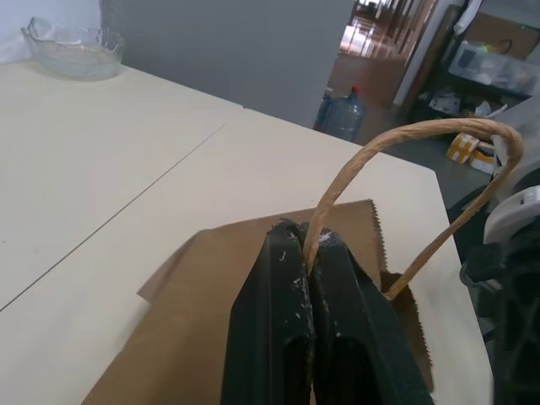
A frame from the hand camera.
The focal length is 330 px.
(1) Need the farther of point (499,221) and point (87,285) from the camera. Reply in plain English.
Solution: My answer is point (87,285).
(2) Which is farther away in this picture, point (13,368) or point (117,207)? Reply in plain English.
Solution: Point (117,207) lies farther out.
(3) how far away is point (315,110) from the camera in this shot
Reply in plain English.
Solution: It's roughly 76.7 centimetres from the lens.
